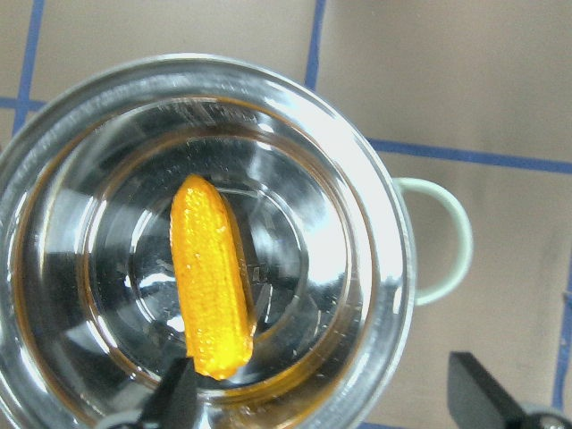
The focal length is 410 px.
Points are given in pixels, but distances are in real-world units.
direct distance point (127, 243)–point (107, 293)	4 centimetres
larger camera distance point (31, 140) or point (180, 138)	Point (180, 138)
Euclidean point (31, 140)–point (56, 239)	6 centimetres
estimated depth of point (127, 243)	30 centimetres
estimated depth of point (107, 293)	29 centimetres
